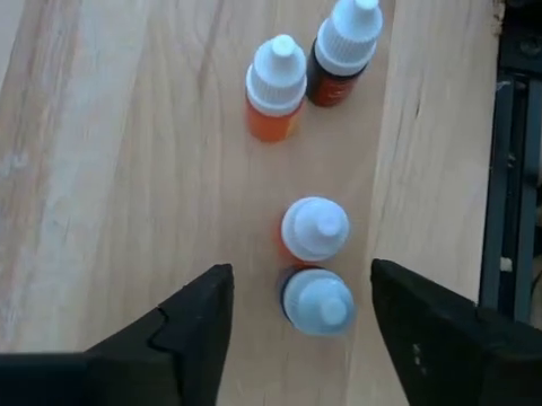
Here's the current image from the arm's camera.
### If this photo were rotated 90 degrees clockwise, would the pale cap located at <318, 303> be below or above the black frame rails located at <513, 169>?
[1] below [2] above
2

### To find the pale cap located at <318, 303> in the image after spotting the black frame rails located at <513, 169>, should I look left or right?
[1] right [2] left
2

